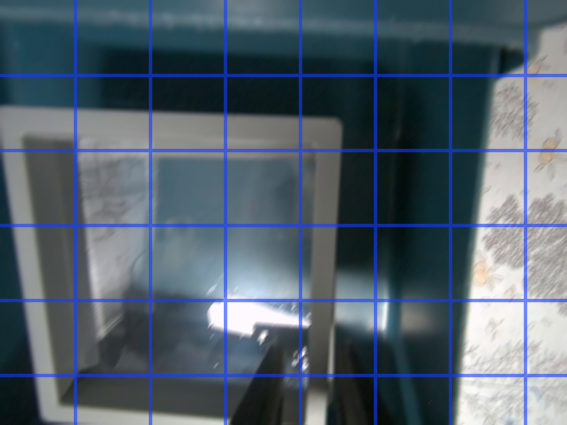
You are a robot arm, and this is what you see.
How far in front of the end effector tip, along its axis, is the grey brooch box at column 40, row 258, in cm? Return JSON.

{"estimate_cm": 1.4}

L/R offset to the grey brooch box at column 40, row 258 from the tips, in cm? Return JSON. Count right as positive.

{"right_cm": -9.8}

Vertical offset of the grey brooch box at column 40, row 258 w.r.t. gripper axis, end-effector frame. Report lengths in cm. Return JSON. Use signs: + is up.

{"up_cm": 3.0}

